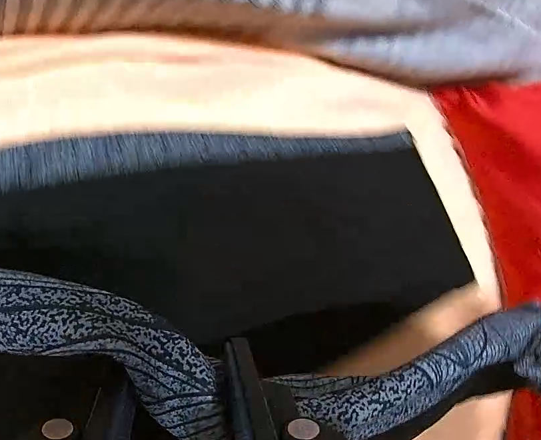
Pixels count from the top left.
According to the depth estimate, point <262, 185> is 21.8 cm from the camera.
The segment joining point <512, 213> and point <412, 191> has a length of 13.6 cm.
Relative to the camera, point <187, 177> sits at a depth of 19.8 cm.
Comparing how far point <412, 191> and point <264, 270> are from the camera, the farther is point <412, 191>.
